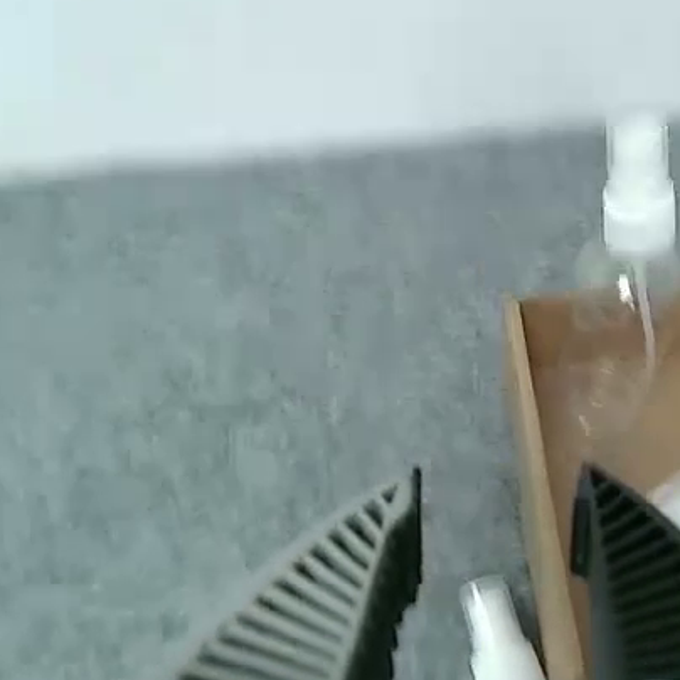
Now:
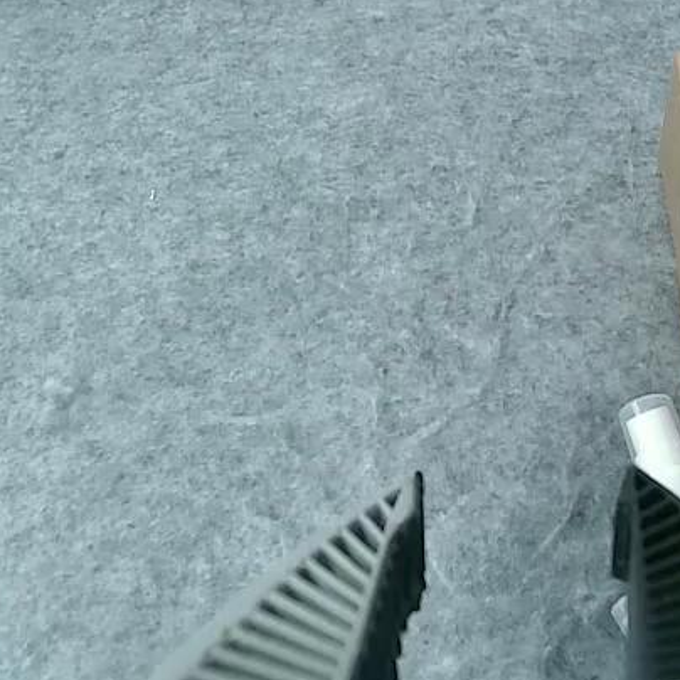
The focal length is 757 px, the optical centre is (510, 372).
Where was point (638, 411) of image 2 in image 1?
[476, 590]
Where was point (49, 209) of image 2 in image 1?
out of view
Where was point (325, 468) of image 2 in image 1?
hidden
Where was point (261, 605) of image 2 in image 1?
on the gripper
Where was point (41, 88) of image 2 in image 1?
out of view
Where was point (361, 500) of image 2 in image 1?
out of view
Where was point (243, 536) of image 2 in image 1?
out of view
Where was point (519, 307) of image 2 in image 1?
hidden
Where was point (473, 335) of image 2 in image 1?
hidden
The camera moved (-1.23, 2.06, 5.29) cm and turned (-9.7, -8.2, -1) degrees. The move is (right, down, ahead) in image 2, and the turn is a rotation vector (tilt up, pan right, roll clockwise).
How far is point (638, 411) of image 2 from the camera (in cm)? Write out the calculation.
Same point in image 1: (476, 590)
Lens distortion: small
Corrected for the turn = (476, 590) rotated by (9.7, 8.2, 1) degrees = (582, 457)
Disparity in x = 582 - 638 = -56 px
Pixels from centre = 582 - 510 = 72 px
Depth = (focal length · move right - pixels from centre · move ahead) / disparity = (757 · (-1.23) - 72 · 5.29) / (-56) = (-931.11 - 380.88) / (-56) = -1311.99 / (-56) = 23.4 cm
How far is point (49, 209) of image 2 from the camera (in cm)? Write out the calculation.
Same point in image 1: out of view, so can't triangulate
Depth by eye ≈ 30.2 cm
